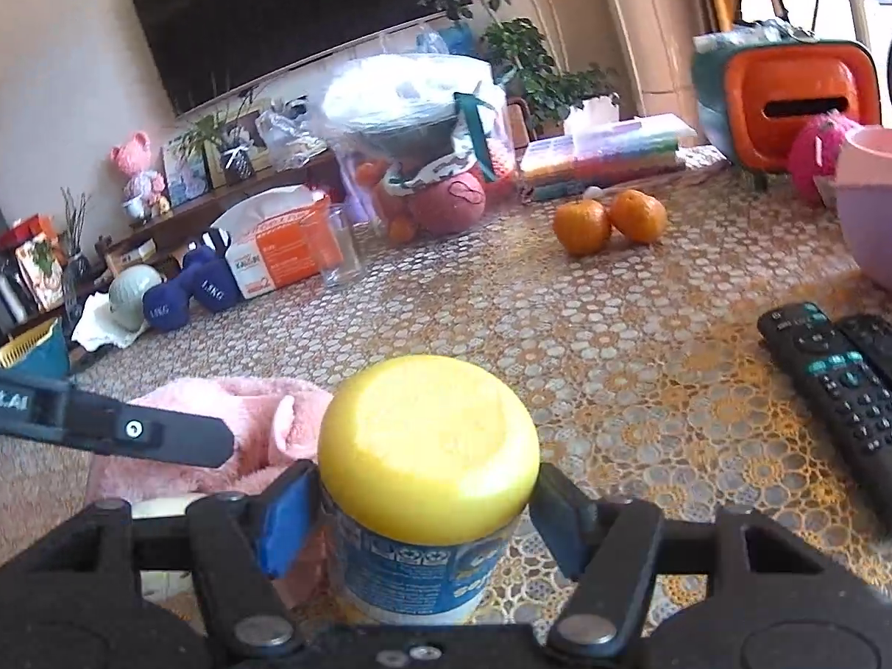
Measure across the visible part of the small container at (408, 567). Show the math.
True span: about 4.5 cm
Edges: (324, 490), (531, 490)
Span in pixels = 531 - 324 = 207 px
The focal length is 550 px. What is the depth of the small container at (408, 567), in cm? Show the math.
Depth = focal length * true span / span in pixels = 550 * 4.5 / 207 = 12.0 cm
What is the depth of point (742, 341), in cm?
28.7
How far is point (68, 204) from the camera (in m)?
2.116
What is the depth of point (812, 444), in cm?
20.7
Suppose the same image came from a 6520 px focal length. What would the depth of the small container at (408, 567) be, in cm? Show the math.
Depth = focal length * true span / span in pixels = 6520 * 4.5 / 207 = 141.7 cm
